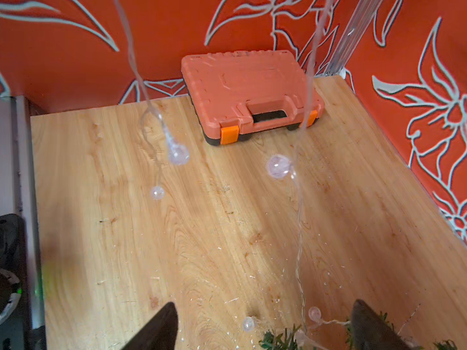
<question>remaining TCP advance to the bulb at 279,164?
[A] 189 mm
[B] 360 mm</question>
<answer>[B] 360 mm</answer>
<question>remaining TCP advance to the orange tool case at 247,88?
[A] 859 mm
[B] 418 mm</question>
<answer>[B] 418 mm</answer>
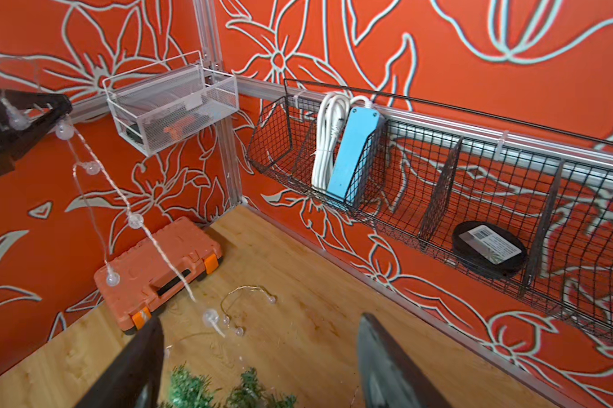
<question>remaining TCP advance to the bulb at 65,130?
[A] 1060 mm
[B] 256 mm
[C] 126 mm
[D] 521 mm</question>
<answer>[B] 256 mm</answer>
